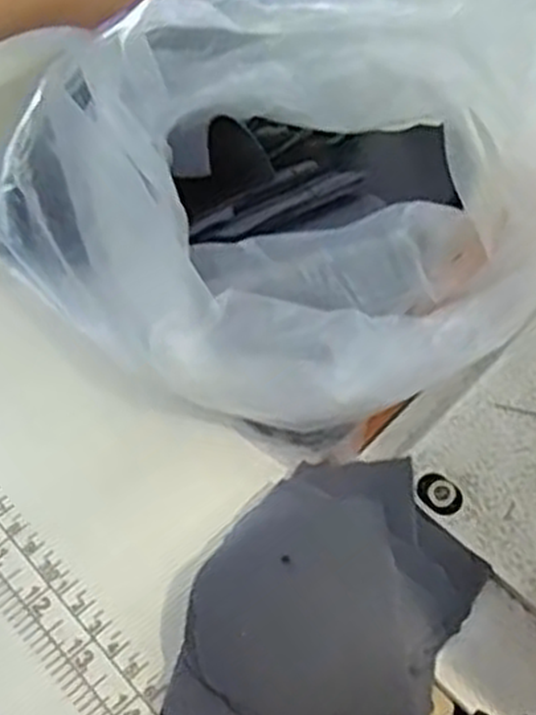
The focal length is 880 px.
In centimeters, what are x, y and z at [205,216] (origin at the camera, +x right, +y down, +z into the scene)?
(-2.3, -5.4, 34.1)

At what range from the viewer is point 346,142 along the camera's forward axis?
0.391m

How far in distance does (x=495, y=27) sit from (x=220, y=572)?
0.746ft

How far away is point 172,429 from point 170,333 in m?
0.058

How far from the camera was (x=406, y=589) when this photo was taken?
0.285m

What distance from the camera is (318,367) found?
0.981 feet

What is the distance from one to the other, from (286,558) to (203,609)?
0.106 ft

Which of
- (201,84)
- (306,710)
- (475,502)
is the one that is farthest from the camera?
(201,84)

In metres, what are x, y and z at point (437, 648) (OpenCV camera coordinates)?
(0.055, 0.095, 0.283)

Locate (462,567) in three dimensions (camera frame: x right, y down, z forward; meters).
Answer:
(0.066, 0.071, 0.294)

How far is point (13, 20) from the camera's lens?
0.351 meters

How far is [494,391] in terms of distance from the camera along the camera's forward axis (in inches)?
12.58

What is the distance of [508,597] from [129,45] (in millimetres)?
232

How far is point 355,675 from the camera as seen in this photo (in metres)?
0.276

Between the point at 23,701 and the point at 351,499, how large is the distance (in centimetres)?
12.8

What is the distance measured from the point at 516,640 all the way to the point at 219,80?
0.753ft

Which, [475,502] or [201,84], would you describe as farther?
[201,84]

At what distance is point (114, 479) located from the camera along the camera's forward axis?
0.337 metres

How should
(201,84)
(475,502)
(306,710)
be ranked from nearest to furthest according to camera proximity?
(306,710) < (475,502) < (201,84)

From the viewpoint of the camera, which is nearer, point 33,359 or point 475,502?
point 475,502

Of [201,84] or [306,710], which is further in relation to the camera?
[201,84]

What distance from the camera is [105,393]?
1.171 feet

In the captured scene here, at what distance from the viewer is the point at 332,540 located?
11.64 inches
